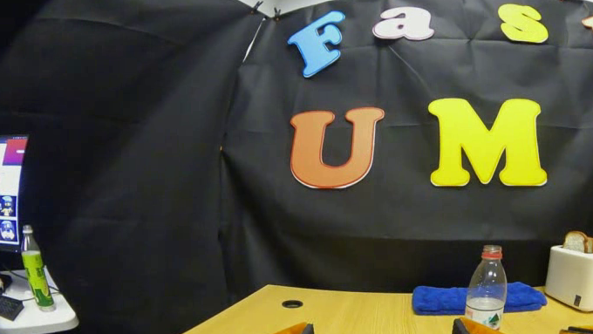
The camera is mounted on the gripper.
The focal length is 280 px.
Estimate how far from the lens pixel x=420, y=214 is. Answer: 63.9 centimeters
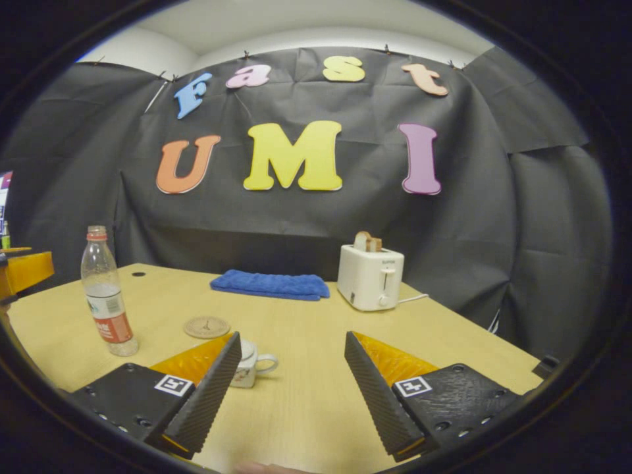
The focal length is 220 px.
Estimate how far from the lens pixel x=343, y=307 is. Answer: 56.3 centimeters
